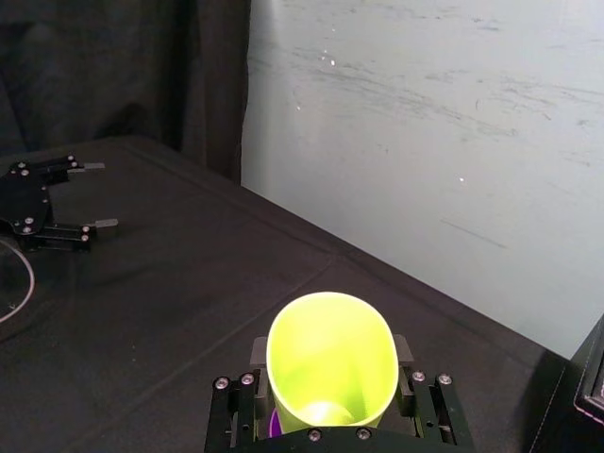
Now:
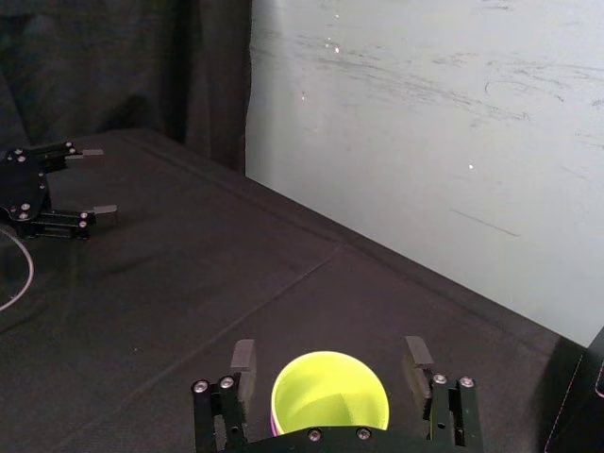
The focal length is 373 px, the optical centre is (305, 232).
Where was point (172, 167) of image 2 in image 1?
[169, 176]
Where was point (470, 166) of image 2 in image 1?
[461, 179]
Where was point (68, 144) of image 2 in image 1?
[70, 158]
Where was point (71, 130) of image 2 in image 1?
[68, 136]
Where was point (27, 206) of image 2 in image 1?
[31, 220]
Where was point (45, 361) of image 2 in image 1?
[45, 371]
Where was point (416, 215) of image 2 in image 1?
[408, 225]
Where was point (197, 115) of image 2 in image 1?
[194, 123]
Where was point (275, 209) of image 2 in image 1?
[270, 219]
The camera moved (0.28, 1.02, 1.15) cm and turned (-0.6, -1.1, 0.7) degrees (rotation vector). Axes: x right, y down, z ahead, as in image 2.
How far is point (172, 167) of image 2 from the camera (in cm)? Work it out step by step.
Same point in image 1: (169, 176)
Lens distortion: small
Corrected for the turn = (169, 176) rotated by (0.6, 1.1, -0.7) degrees = (176, 174)
Parallax in y = 174 - 167 = 7 px, too small to triangulate
Depth ≈ 64.5 cm
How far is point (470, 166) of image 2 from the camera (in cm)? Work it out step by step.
Same point in image 1: (461, 179)
Lens distortion: small
Corrected for the turn = (461, 179) rotated by (0.6, 1.1, -0.7) degrees = (469, 173)
Parallax in y = 173 - 166 = 7 px, too small to triangulate
Depth ≈ 62.4 cm
